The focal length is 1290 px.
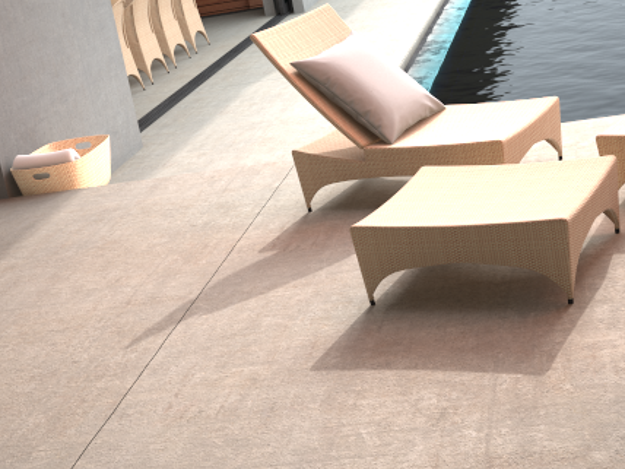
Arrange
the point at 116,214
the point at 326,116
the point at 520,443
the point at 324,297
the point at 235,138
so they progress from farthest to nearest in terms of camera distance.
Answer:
1. the point at 235,138
2. the point at 116,214
3. the point at 326,116
4. the point at 324,297
5. the point at 520,443

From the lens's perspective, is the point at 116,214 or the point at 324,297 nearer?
the point at 324,297

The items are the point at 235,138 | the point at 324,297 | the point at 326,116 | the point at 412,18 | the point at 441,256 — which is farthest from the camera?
the point at 412,18

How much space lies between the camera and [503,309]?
428 cm

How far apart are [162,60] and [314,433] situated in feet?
29.1

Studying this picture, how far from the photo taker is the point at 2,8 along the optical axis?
7.36 metres

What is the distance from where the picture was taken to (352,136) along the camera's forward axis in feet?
18.2

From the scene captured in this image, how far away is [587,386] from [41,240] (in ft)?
10.9

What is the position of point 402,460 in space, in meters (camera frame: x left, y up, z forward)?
(-0.23, -0.59, 3.42)

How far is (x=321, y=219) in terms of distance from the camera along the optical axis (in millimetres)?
5647

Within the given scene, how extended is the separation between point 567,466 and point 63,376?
1923 mm

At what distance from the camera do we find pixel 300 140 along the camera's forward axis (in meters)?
8.56

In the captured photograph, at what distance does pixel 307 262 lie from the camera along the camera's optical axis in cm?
513

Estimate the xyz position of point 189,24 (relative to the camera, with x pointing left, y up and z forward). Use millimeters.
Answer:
(1264, 2157, 13116)

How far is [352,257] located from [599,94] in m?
3.74

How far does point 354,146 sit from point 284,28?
0.63 meters

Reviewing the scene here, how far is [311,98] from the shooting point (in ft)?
18.3

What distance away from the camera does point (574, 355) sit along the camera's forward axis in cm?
383

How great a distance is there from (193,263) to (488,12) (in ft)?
25.2

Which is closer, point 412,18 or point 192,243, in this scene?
point 192,243

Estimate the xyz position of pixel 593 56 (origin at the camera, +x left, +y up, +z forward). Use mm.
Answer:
(-2079, 1318, 9451)

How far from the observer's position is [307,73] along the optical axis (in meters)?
5.61

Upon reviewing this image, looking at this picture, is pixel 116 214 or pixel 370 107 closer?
pixel 370 107
